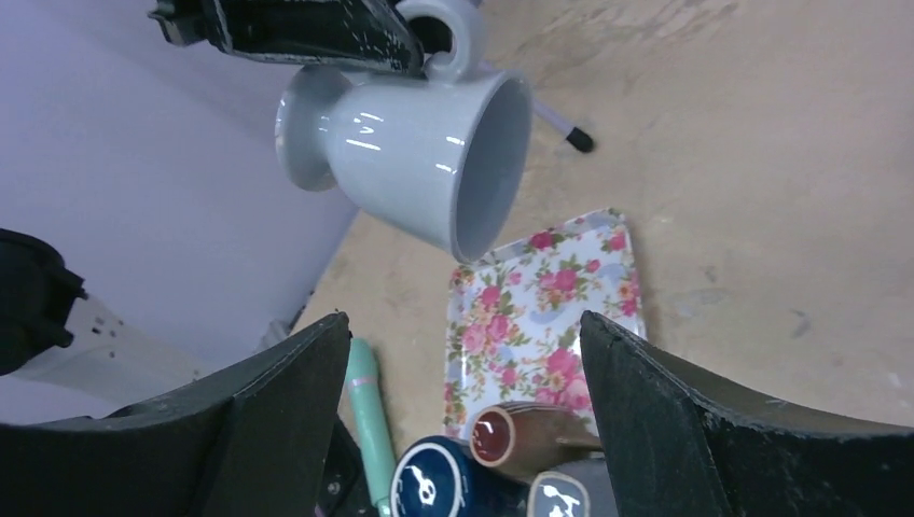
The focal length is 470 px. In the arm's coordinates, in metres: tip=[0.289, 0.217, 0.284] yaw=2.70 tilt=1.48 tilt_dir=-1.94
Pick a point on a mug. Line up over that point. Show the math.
Mug: at (417, 140)
Going straight down, the gripper lands at: (715, 482)
Offset right in the picture ≈ 0.003 m
Offset up in the picture ≈ 0.072 m
Picture right, in the arm's axes = (cos(yaw), sin(yaw)) = (cos(2.70), sin(2.70)) = (-0.904, 0.427)
Picture up, in the arm's axes = (-sin(yaw), cos(yaw)) = (-0.427, -0.904)
Move = offset right * picture right + offset up * picture up = 0.003 * (-0.904, 0.427) + 0.072 * (-0.427, -0.904) = (-0.033, -0.064) m
Target = tip + move = (0.289, 0.217) + (-0.033, -0.064) = (0.256, 0.153) m
Distance to move = sqrt((-0.033)^2 + (-0.064)^2) = 0.072 m
Lined up before the move (within 0.02 m)? 0.072 >= 0.02, so no
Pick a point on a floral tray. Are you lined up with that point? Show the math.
Floral tray: at (559, 274)
Going straight down, the gripper lands at: (715, 482)
Offset right in the picture ≈ -0.081 m
Offset up in the picture ≈ 0.197 m
Picture right, in the arm's axes = (cos(yaw), sin(yaw)) = (cos(2.70), sin(2.70)) = (-0.904, 0.427)
Picture up, in the arm's axes = (-sin(yaw), cos(yaw)) = (-0.427, -0.904)
Move = offset right * picture right + offset up * picture up = -0.081 * (-0.904, 0.427) + 0.197 * (-0.427, -0.904) = (-0.011, -0.213) m
Target = tip + move = (0.289, 0.217) + (-0.011, -0.213) = (0.278, 0.004) m
Distance to move = sqrt((-0.011)^2 + (-0.213)^2) = 0.213 m
Lined up (within 0.02 m)? 0.213 >= 0.02, so no
